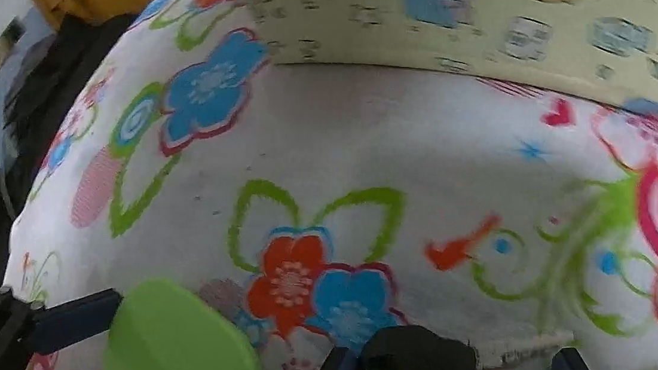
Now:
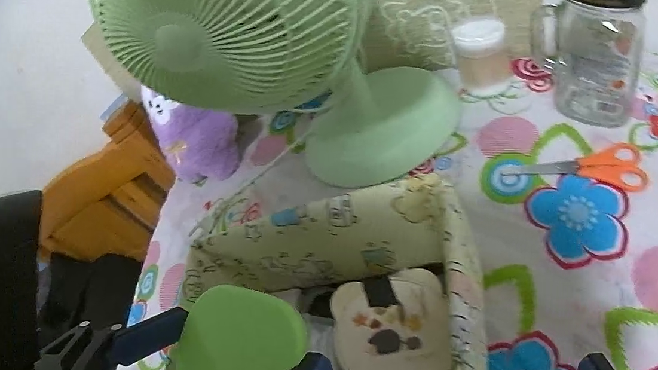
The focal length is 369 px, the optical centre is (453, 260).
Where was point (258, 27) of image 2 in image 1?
out of view
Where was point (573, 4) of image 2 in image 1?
out of view
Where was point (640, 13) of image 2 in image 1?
out of view
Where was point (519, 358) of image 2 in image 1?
out of view
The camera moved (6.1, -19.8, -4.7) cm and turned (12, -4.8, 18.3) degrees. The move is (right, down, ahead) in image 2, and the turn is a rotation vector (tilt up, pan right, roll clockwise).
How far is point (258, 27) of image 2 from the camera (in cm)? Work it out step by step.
Same point in image 1: out of view, so can't triangulate
Depth by eye ≈ 14.5 cm
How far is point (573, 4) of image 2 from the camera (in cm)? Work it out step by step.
Same point in image 1: out of view, so can't triangulate
Depth by eye ≈ 22.0 cm
